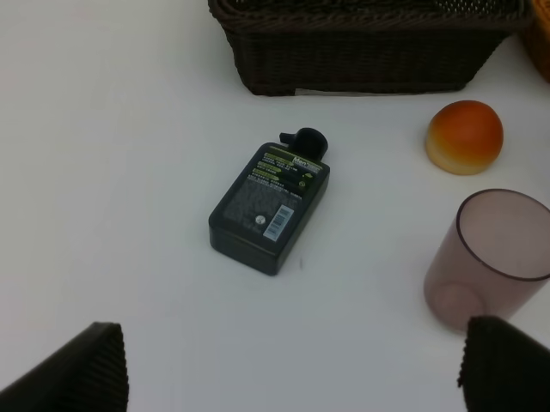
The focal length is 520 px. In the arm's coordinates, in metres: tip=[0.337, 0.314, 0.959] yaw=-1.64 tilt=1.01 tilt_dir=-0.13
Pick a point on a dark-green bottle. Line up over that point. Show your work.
Dark-green bottle: pixel (270, 204)
Going straight down, the gripper lands: below the image
Error right in the image ~ 0.012 m
Error up in the image ~ 0.188 m
Image right, in the arm's axes = (cos(yaw), sin(yaw)) = (cos(-1.64), sin(-1.64)) = (-0.069, -0.998)
Image up, in the arm's axes = (-sin(yaw), cos(yaw)) = (0.998, -0.069)
Move = error right * image right + error up * image up = 0.012 * (-0.069, -0.998) + 0.188 * (0.998, -0.069) = (0.187, -0.025) m
New position = tip + move = (0.337, 0.314) + (0.187, -0.025) = (0.524, 0.289) m
Length of the move = sqrt(0.187**2 + (-0.025)**2) = 0.189 m
Lined up already (within 0.02 m)? 0.189 >= 0.02, so no
